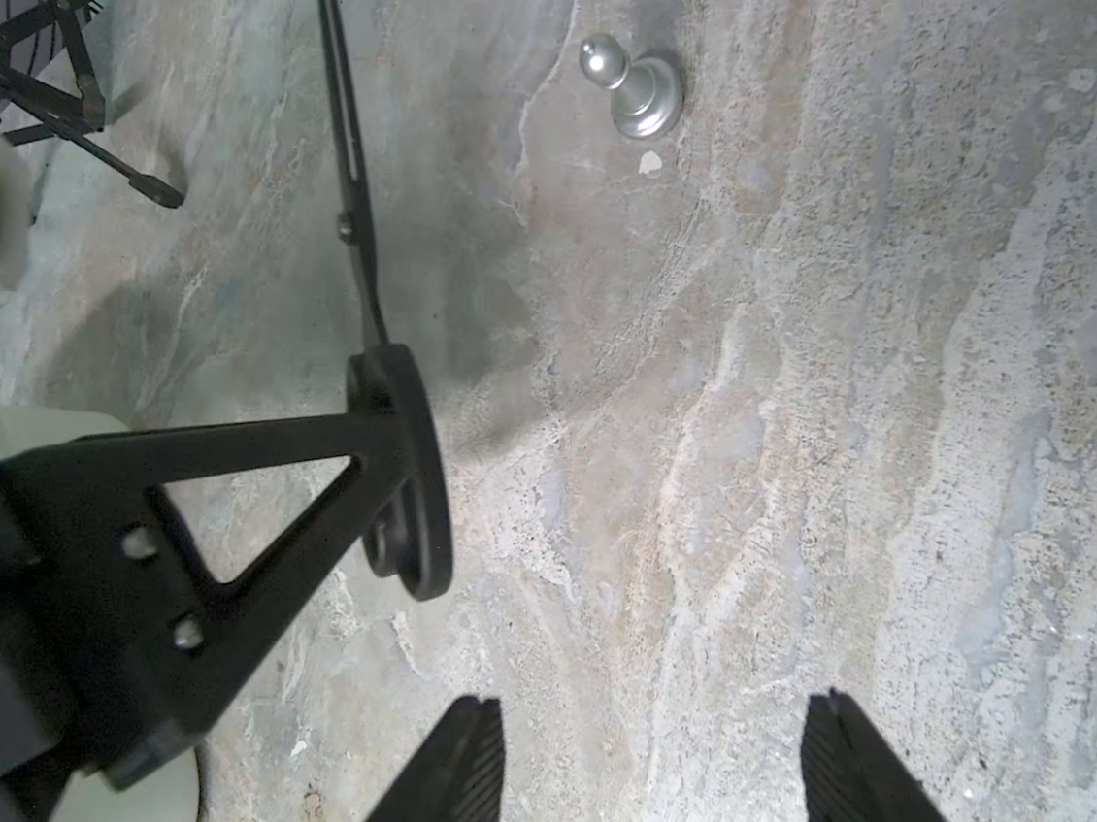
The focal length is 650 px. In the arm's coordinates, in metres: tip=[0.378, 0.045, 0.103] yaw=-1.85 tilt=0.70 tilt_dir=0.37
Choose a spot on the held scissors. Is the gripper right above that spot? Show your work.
Held scissors: pixel (422, 482)
Spot straight below the gripper: (808, 573)
Offset right in the picture ≈ -0.097 m
Offset up in the picture ≈ 0.023 m
Picture right, in the arm's axes = (cos(yaw), sin(yaw)) = (cos(-1.85), sin(-1.85)) = (-0.276, -0.961)
Picture up, in the arm's axes = (-sin(yaw), cos(yaw)) = (0.961, -0.276)
Move = offset right × picture right + offset up × picture up = -0.097 × (-0.276, -0.961) + 0.023 × (0.961, -0.276) = (0.049, 0.087) m
Target = tip + move = (0.378, 0.045) + (0.049, 0.087) = (0.427, 0.132) m
Length of the move = √(0.049² + 0.087²) = 0.100 m
Lined up (within 0.02 m)? 0.100 ≥ 0.02, so no
